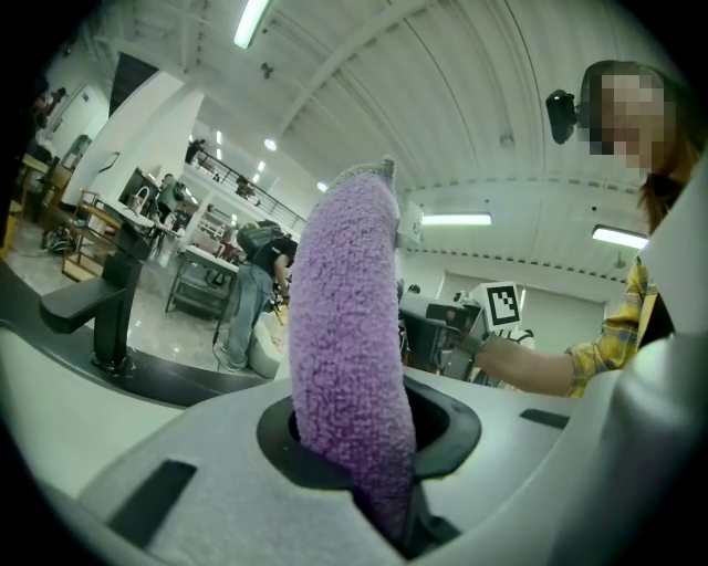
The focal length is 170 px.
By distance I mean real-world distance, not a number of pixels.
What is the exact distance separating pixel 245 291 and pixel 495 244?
3.984 metres

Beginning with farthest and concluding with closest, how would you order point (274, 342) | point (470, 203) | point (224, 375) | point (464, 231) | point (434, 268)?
point (434, 268), point (464, 231), point (470, 203), point (274, 342), point (224, 375)

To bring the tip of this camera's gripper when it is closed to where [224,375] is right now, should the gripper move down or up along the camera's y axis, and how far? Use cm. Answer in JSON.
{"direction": "down", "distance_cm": 13.1}

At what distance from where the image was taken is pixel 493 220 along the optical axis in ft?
7.185

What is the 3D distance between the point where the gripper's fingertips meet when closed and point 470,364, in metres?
0.188

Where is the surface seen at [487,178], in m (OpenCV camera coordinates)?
(1.615, -1.332, 1.611)

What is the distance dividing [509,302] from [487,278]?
4.097 m

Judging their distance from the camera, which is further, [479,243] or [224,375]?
[479,243]

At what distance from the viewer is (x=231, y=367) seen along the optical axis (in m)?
1.196

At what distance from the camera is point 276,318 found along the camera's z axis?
1.852m

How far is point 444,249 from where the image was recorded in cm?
387.5

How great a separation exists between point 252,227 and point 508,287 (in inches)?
64.62

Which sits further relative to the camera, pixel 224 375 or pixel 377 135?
pixel 377 135

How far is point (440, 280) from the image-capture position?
4050 mm

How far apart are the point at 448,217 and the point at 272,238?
227.0cm

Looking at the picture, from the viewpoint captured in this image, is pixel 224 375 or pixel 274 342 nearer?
pixel 224 375

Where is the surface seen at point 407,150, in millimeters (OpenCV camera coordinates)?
(624, -1735, 1811)

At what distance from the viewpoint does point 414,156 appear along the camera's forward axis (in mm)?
1859

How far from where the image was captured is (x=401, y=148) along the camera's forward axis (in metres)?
1.825

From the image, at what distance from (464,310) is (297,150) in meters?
3.178

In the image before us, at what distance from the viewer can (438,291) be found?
4.056 meters

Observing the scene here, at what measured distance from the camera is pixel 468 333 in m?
0.195

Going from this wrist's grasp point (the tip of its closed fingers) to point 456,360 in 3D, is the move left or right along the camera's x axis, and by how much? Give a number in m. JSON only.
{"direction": "right", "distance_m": 0.128}

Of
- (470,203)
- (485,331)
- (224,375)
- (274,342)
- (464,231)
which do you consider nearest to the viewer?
(485,331)

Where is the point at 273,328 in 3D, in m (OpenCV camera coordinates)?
(-0.965, 0.514, 1.726)

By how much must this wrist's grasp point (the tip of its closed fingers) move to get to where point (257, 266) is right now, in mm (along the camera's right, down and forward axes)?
(-852, -187, 1141)

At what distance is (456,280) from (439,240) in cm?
111.8
